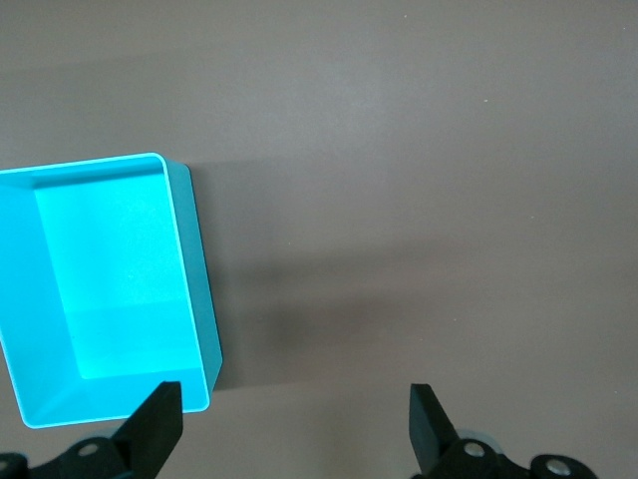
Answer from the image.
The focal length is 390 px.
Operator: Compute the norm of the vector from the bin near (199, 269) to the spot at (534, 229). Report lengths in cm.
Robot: About 45.9cm.
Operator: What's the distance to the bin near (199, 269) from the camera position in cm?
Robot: About 50.6cm.
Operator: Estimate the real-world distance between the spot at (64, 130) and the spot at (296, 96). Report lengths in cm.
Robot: About 31.0cm.
